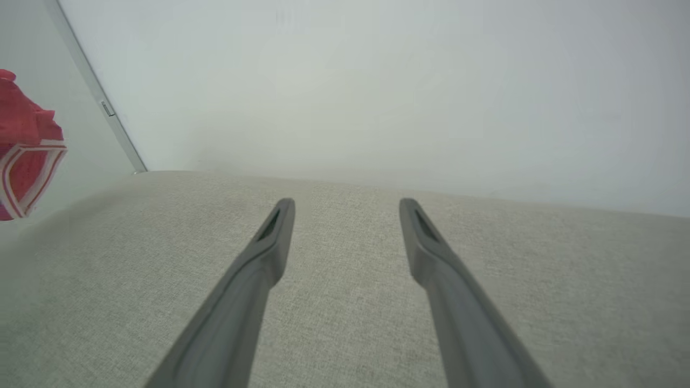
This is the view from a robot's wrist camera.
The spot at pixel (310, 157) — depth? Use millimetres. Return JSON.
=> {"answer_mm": 623}
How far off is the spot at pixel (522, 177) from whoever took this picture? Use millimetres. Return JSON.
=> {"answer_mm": 477}
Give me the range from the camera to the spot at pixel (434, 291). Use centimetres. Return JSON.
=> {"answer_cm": 7.4}
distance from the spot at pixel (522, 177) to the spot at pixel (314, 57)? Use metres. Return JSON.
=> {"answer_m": 0.450}
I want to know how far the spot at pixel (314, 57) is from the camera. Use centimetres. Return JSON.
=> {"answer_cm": 50.1}
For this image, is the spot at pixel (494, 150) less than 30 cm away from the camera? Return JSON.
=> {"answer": false}
